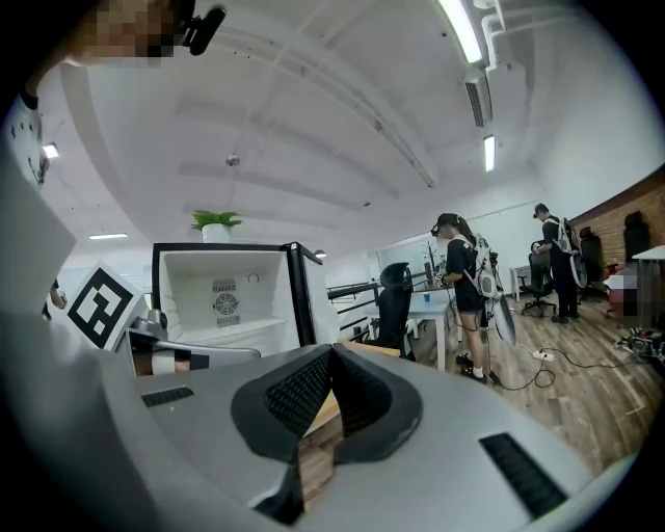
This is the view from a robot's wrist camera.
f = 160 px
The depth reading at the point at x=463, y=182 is 3.06 m.
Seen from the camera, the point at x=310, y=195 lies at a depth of 3.73 m.
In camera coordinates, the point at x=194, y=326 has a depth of 0.43 m.
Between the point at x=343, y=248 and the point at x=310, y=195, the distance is 2.37 m.
